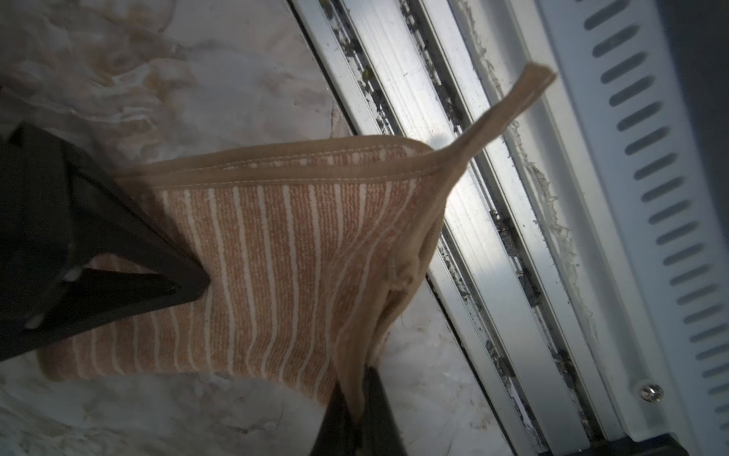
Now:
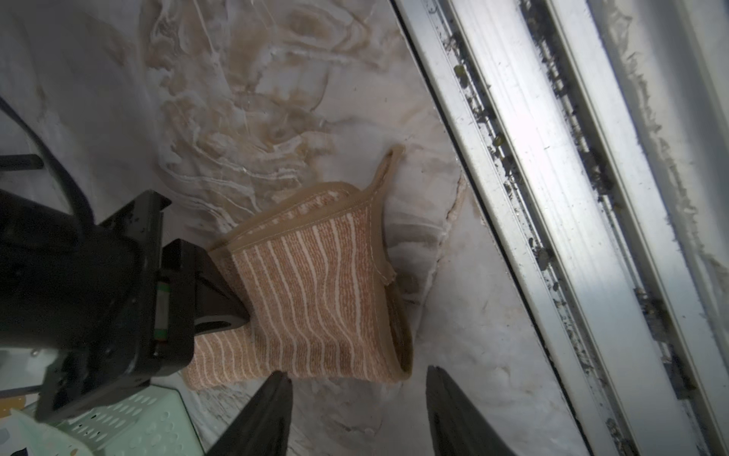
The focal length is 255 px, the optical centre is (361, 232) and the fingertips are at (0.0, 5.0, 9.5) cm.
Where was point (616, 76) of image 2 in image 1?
[450, 7]
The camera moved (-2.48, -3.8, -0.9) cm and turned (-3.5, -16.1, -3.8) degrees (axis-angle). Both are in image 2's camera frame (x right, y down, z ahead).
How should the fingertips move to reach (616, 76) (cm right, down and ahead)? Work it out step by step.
Match in image 1: (450, 7)
Lens distortion: small
With the camera's turn undone = (450, 7) rotated by (3.5, 16.1, 3.8) degrees = (572, -56)
Shift in y = -56 - 76 = -132 px
Pixels from centre = -56 - 232 = -288 px
Depth = (focal length * move down - pixels from centre * move ahead) / shift = (255 * (-3.8) - (-288) * (-0.9)) / (-132) = (-969 - 259.2) / (-132) = -1228.2 / (-132) = 9.3 cm
Right of the camera: about 9.3 cm
Down from the camera: about -5.4 cm
From the fingertips = (right, down, depth) - fingertips = (9.3, -5.4, 9.3) - (0.0, 5.0, 9.5) = (9.3, -10.4, -0.2) cm
Would closing now pinch that exact spot? no
